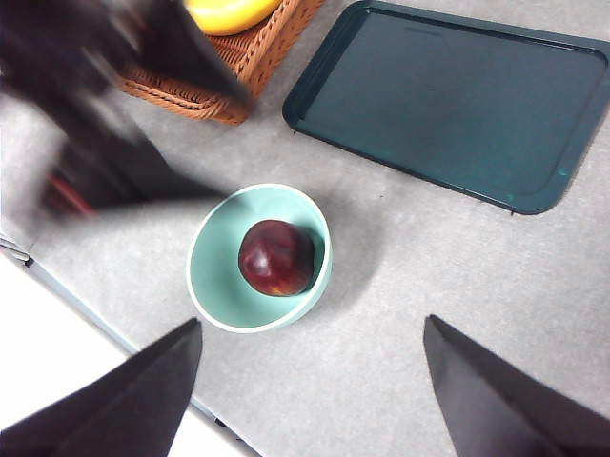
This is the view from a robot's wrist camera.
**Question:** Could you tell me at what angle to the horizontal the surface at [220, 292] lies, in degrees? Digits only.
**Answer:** 72

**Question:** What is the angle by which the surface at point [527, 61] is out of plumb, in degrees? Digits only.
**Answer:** 90

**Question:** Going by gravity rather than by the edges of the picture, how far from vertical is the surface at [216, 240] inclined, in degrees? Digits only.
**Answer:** 11

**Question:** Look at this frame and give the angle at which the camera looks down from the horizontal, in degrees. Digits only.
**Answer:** 60

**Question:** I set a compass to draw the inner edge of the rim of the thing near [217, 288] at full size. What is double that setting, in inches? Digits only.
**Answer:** 4.1

